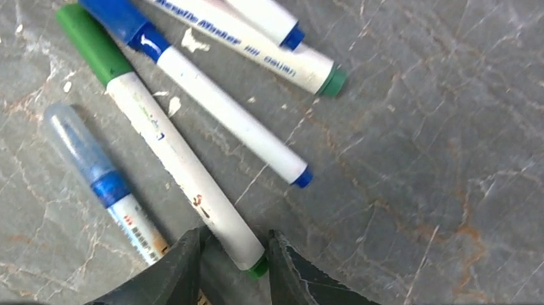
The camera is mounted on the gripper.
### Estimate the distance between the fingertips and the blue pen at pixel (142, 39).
About 8.1 cm from the blue pen at pixel (142, 39).

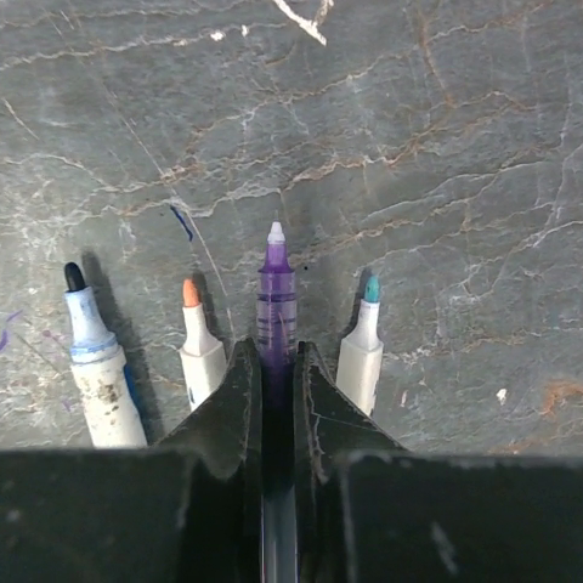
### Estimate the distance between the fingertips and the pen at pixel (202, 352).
About 2.3 cm from the pen at pixel (202, 352).

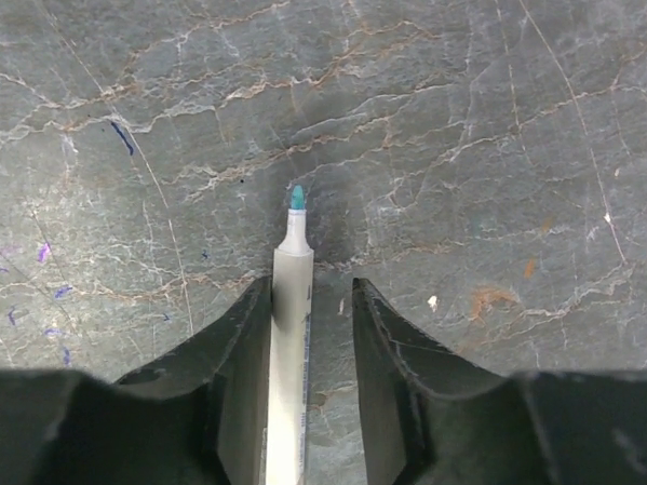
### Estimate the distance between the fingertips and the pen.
About 1.0 cm from the pen.

